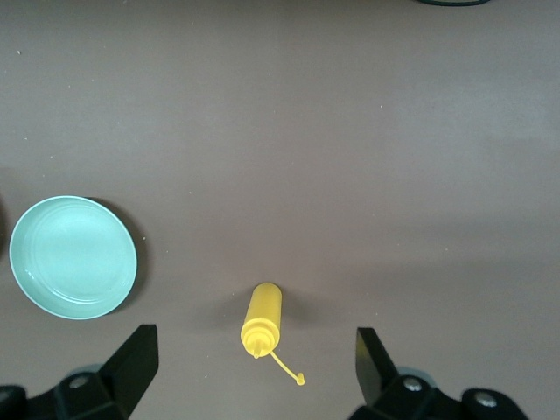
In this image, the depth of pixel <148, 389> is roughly 0.580 metres.
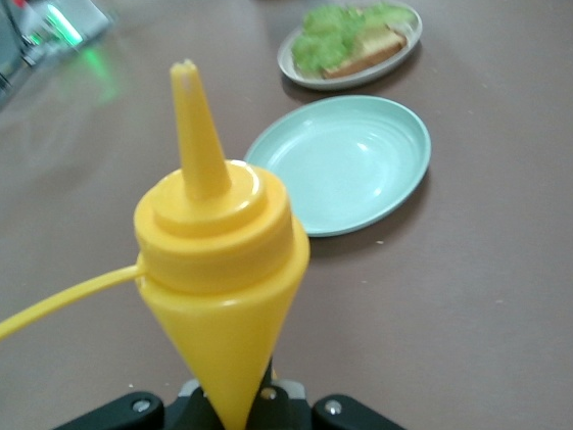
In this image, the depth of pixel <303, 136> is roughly 0.477 metres.
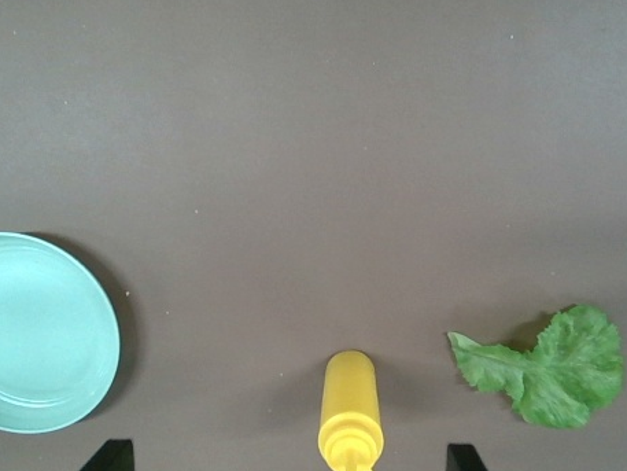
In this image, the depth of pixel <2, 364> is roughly 0.527 metres.
